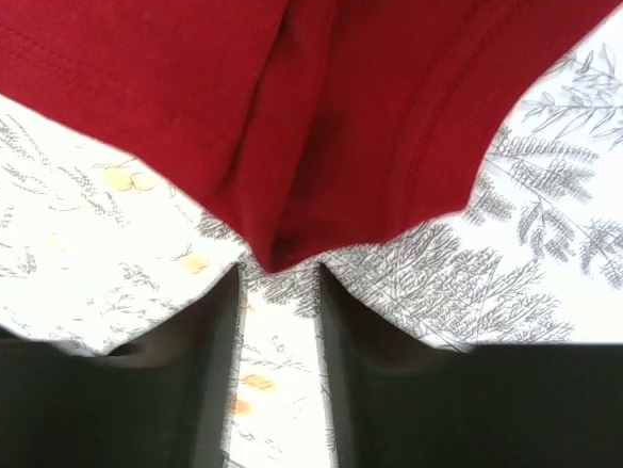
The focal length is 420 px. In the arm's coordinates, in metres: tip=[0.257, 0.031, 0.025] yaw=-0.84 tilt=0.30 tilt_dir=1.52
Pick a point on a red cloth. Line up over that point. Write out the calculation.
Red cloth: at (323, 97)
Spot straight below the gripper: (279, 267)
Gap right in the image: about 0.011 m
Gap up in the image: about 0.062 m
Image right, in the arm's axes = (cos(yaw), sin(yaw)) = (cos(-0.84), sin(-0.84)) = (0.667, -0.745)
Image up, in the arm's axes = (-sin(yaw), cos(yaw)) = (0.745, 0.667)
Move = gap right * image right + gap up * image up = 0.011 * (0.667, -0.745) + 0.062 * (0.745, 0.667) = (0.054, 0.033) m
Target = tip + move = (0.257, 0.031) + (0.054, 0.033) = (0.311, 0.064) m
Length of the move = sqrt(0.054^2 + 0.033^2) = 0.063 m
Lined up already (within 0.02 m)? 0.063 >= 0.02, so no
